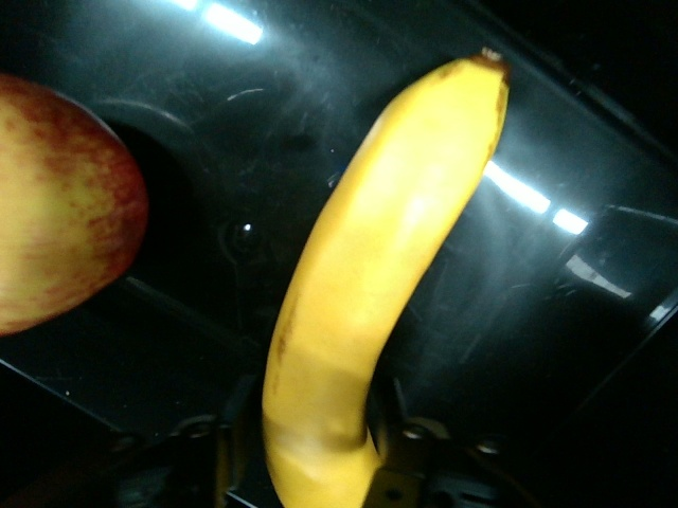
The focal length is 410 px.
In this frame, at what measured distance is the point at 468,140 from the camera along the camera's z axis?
107 millimetres

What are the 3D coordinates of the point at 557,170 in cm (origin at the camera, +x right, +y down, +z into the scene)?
(7.4, -3.0, 14.1)

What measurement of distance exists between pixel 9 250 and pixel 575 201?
6.51 inches

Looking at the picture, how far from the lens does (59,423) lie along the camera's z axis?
0.178m

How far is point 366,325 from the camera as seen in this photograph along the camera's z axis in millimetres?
117

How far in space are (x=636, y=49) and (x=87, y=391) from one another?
241 mm

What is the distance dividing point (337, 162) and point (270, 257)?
0.141 ft

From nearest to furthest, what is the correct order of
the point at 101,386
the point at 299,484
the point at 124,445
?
the point at 124,445 < the point at 299,484 < the point at 101,386

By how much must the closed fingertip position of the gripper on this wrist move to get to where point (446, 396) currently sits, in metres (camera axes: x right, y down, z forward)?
(0.052, -0.007, 0.000)

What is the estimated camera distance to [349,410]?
0.125m

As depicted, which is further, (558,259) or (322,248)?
(558,259)

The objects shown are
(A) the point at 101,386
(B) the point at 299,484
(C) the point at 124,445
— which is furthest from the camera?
(A) the point at 101,386

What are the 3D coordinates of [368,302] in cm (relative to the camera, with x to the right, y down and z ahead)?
(0.7, 1.2, 11.5)

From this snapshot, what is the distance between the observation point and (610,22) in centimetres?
12.8

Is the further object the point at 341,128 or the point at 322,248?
the point at 341,128

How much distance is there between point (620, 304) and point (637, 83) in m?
0.077

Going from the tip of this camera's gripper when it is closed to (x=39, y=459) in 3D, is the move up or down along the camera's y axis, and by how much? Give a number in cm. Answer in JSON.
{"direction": "down", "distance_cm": 2.8}

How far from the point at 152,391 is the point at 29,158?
0.112 m

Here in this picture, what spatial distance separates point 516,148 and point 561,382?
0.304 feet

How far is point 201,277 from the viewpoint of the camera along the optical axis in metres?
0.157

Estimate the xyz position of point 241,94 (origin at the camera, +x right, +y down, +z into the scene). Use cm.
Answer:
(-3.5, -5.6, 14.0)

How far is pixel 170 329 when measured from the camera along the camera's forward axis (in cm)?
16.3

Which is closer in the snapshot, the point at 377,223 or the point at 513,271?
the point at 377,223

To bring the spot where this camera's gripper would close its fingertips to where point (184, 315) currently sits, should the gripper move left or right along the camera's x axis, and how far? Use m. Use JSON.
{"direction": "left", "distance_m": 0.052}

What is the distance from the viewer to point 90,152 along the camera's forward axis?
0.109m

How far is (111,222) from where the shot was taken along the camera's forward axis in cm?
11.3

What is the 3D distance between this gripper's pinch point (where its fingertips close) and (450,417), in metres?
0.055
